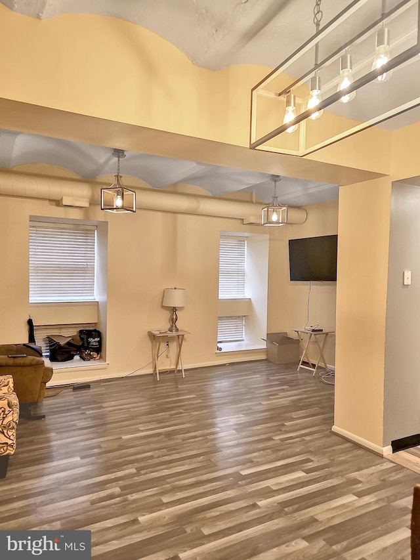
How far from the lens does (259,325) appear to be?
7008 millimetres

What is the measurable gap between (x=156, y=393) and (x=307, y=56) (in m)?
4.18

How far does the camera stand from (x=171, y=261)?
5914 mm

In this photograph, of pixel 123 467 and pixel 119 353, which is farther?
pixel 119 353

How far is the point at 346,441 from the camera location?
3.49 meters

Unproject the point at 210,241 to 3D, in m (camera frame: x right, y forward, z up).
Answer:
(0.02, 6.22, 0.62)

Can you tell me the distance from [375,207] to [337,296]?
2.92 ft

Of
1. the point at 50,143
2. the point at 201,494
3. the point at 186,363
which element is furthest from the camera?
the point at 186,363

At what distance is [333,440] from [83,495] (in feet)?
7.24

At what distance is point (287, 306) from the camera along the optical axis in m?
6.98

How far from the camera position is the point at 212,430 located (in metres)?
3.71

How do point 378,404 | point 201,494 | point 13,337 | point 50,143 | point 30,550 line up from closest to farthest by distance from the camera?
1. point 30,550
2. point 201,494
3. point 378,404
4. point 50,143
5. point 13,337

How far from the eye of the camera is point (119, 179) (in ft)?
13.7

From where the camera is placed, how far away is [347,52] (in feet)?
4.37

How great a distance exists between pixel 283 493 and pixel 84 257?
4425 millimetres

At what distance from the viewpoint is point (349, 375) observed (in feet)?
11.6

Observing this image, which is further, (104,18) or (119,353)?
(119,353)

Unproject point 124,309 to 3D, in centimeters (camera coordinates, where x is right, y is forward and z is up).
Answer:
(-124, 554, -43)

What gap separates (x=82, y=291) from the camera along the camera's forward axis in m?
5.86

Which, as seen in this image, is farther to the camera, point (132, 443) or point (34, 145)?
point (34, 145)

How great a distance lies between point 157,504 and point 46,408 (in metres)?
2.30

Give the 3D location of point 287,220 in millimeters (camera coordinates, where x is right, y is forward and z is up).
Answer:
(1318, 6480, 1001)

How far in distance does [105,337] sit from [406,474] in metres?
3.94
